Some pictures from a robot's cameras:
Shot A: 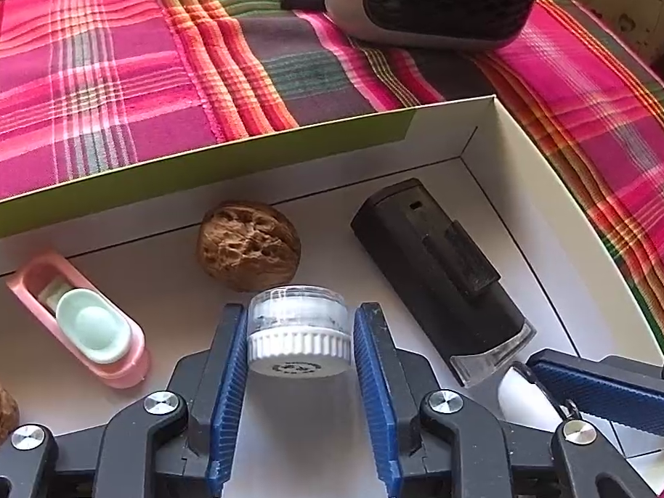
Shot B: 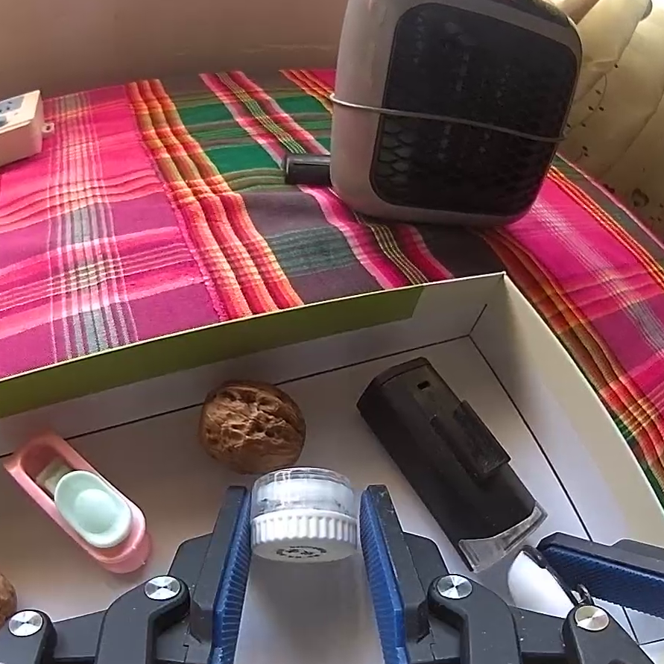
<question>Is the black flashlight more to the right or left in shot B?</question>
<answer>right</answer>
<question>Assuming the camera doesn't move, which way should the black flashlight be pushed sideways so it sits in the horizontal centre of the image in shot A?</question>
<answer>left</answer>
